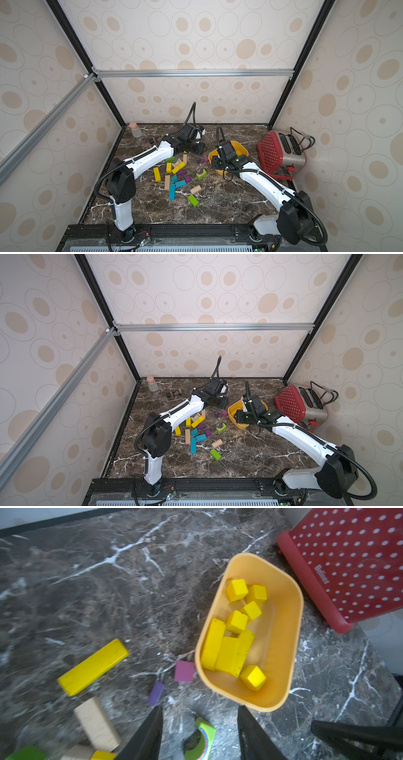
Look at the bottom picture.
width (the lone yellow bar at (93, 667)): 3.2 cm
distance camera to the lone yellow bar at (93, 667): 21.1 cm
